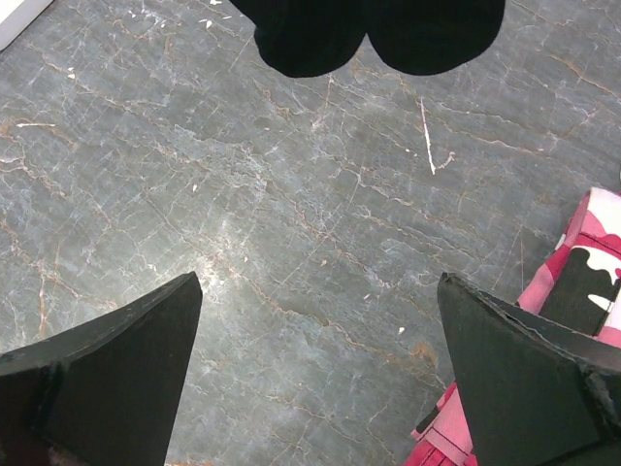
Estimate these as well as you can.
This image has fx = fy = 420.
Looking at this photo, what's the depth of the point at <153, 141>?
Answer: Roughly 349 mm.
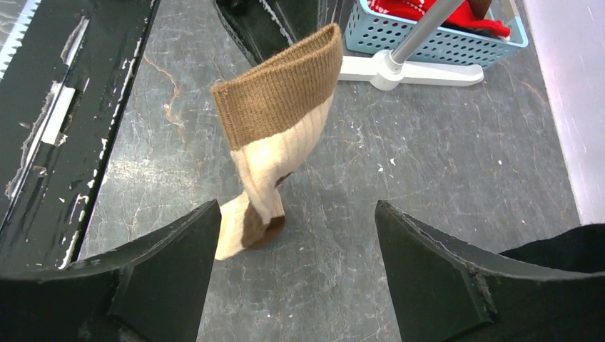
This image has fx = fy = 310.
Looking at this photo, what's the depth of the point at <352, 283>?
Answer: Roughly 364 mm.
